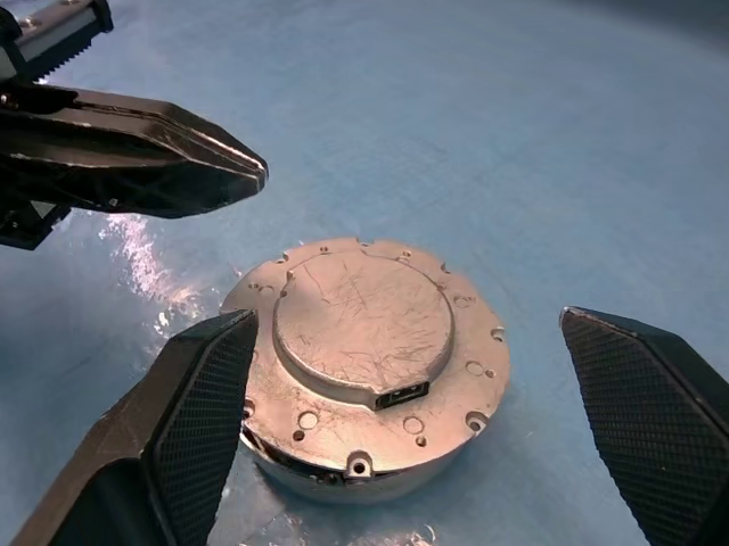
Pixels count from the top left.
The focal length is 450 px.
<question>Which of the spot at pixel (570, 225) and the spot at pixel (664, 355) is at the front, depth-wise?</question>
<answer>the spot at pixel (664, 355)</answer>
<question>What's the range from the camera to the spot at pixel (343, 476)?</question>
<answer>4.7 in</answer>
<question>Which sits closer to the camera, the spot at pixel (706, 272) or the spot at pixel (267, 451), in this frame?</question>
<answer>the spot at pixel (267, 451)</answer>
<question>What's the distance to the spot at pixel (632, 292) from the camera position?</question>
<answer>8.8 in</answer>
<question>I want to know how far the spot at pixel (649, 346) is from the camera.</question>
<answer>3.0 in</answer>
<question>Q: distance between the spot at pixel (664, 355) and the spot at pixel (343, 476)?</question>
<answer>3.3 in</answer>
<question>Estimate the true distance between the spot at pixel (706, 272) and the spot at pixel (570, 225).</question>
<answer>2.8 in</answer>
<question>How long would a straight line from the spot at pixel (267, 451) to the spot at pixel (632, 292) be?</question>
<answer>7.7 in</answer>
